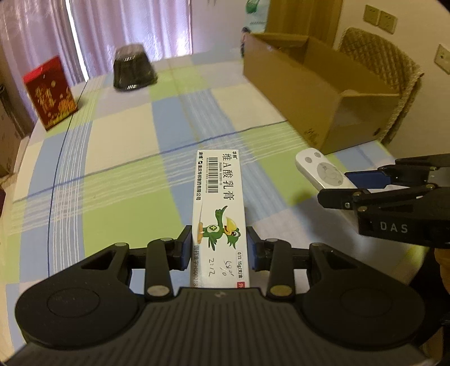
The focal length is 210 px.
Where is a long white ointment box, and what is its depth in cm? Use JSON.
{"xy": [218, 197], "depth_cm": 15.5}
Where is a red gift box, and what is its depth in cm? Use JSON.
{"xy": [51, 91], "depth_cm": 33.9}
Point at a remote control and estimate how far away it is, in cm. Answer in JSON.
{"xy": [321, 172], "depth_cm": 19.2}
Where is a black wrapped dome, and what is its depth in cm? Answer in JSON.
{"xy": [134, 67], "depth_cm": 45.2}
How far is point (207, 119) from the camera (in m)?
0.401
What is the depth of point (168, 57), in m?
1.327
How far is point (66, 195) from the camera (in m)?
0.285
